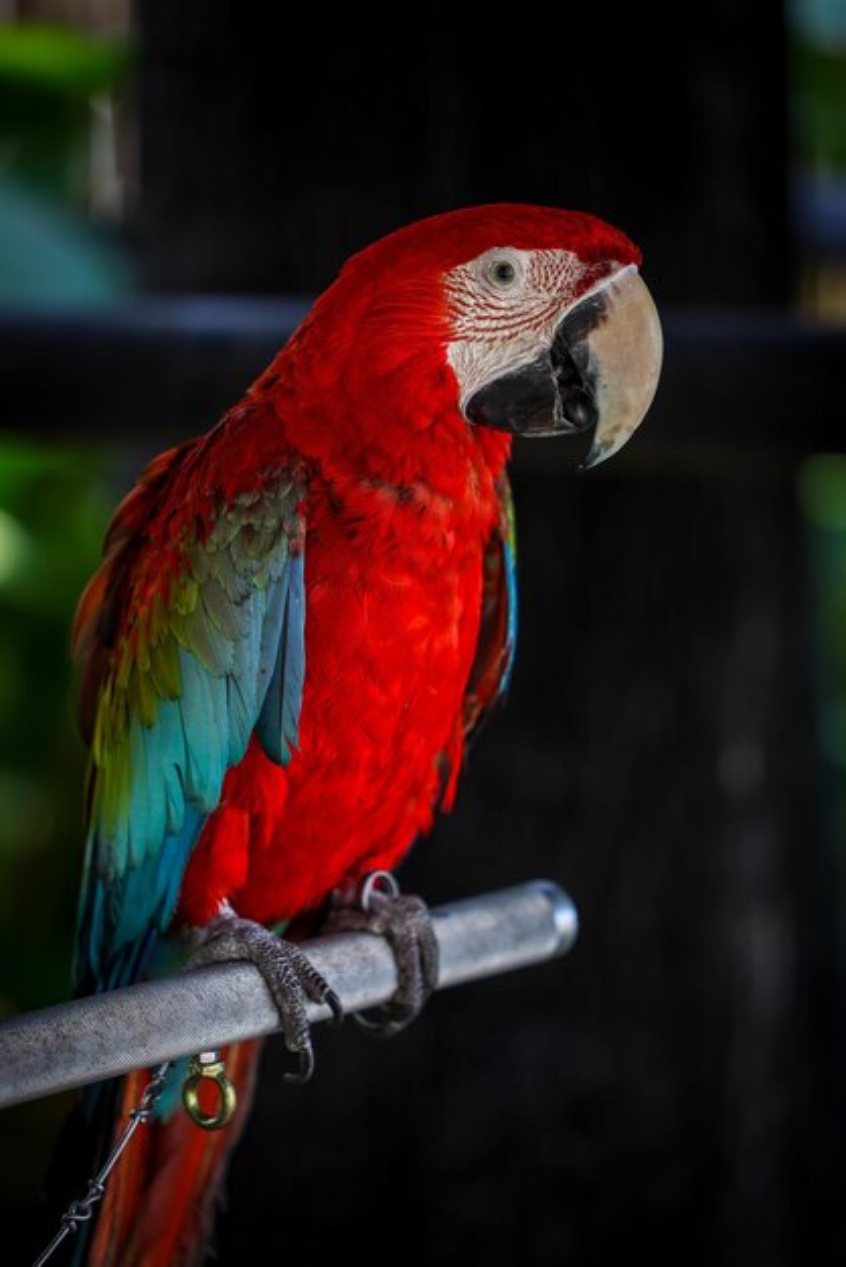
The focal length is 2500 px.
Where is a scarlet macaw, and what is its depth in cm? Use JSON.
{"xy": [324, 618], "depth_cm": 117.2}
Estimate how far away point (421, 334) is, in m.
1.130
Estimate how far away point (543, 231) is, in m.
1.100
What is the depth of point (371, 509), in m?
1.164
